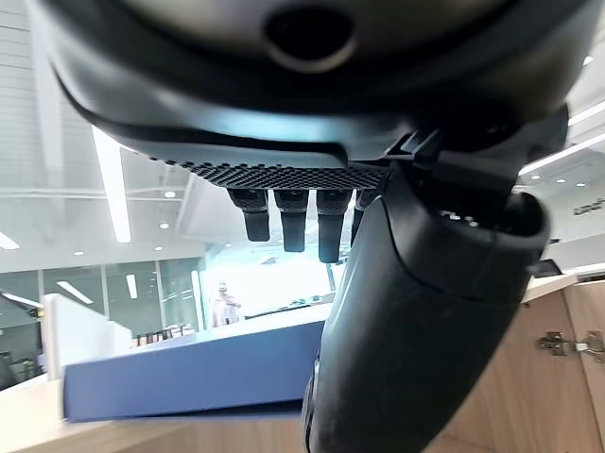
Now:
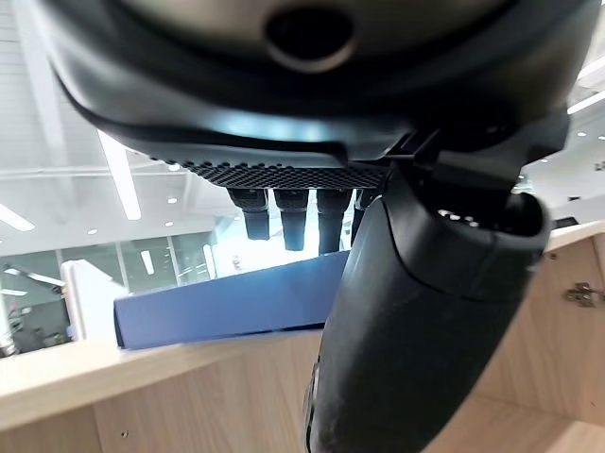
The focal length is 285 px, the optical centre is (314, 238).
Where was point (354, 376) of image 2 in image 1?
on the gripper
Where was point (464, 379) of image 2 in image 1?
on the gripper
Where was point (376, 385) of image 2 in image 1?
on the gripper
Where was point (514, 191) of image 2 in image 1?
on the gripper
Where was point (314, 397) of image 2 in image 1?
on the gripper
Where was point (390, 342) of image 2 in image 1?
on the gripper
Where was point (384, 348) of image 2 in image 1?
on the gripper
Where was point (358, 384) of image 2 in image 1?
on the gripper
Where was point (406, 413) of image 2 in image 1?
on the gripper
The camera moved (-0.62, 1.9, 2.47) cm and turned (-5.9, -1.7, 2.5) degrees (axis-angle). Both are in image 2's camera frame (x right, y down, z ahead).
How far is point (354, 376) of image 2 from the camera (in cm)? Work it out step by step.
In image 1: it moves with the camera, so can't triangulate
Depth ≈ 7.0 cm
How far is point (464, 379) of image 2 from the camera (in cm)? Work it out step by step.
In image 1: it moves with the camera, so can't triangulate
Depth ≈ 6.2 cm
